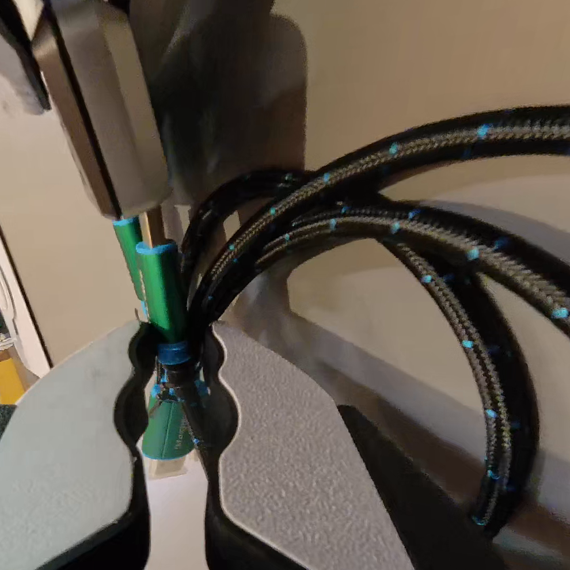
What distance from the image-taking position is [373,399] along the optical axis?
12.5 cm

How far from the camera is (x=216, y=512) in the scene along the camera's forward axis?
0.067 metres

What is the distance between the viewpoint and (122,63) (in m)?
0.090

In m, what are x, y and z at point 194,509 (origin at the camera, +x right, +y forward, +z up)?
(-0.052, 0.247, -0.131)

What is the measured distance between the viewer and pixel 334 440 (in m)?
0.087

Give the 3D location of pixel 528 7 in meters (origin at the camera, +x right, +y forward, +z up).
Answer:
(0.032, 0.084, 0.038)

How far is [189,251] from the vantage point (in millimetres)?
146

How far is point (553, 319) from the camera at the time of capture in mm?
81

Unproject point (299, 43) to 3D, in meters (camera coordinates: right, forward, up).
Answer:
(0.001, 0.113, 0.050)

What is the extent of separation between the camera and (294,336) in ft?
0.462

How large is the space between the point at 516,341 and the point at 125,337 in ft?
0.267

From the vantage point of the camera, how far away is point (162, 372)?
13.0cm

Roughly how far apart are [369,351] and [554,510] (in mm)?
48

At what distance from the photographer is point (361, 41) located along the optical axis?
0.337 ft
